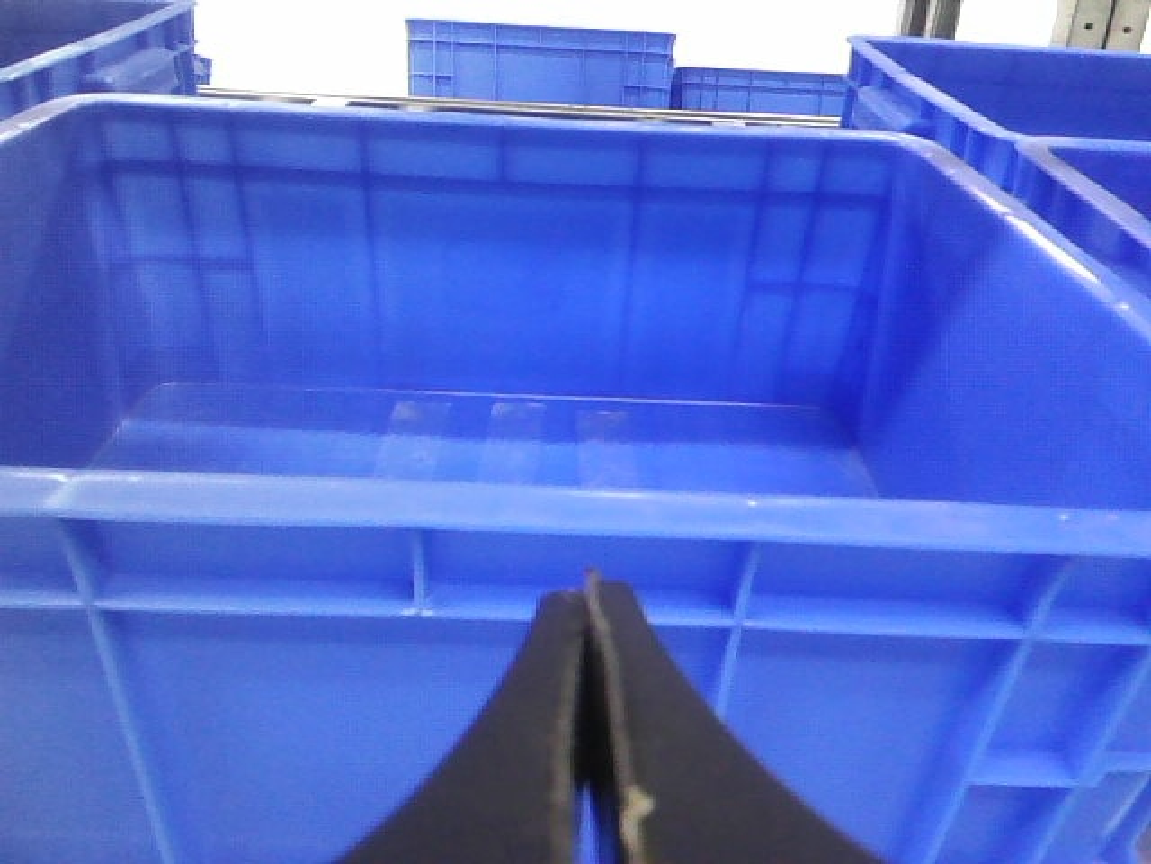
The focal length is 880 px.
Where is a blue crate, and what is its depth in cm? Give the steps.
Location: (457, 58)
Endpoints: (408, 57), (671, 72)
Size in pixels = √((671 - 408)² + (72 - 57)²) = 263 px
Actual size ≈ 35.0 cm
Distance = focal length · actual size / size in pixels = 880 · 35.0 / 263 = 117.1 cm
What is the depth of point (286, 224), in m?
0.444
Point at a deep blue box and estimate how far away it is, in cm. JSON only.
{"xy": [705, 98], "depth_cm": 140.1}
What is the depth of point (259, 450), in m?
0.444
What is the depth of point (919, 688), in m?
0.197
